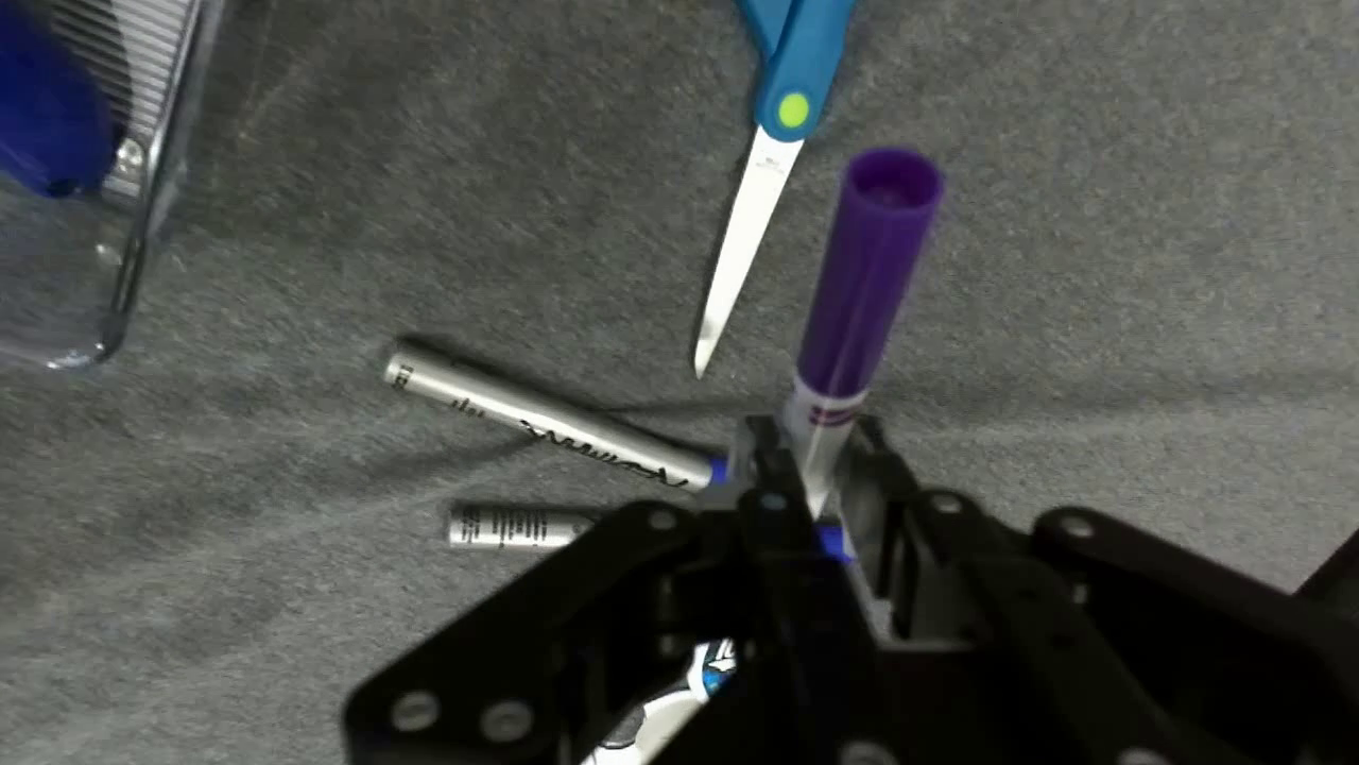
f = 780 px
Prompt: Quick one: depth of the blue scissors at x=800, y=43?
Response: 227 mm

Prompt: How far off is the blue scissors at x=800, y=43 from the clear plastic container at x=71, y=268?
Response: 212 mm

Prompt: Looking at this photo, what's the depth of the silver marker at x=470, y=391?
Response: 252 mm

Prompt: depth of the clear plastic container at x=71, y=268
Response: 211 mm

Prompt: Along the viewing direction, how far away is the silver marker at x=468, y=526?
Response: 277 mm

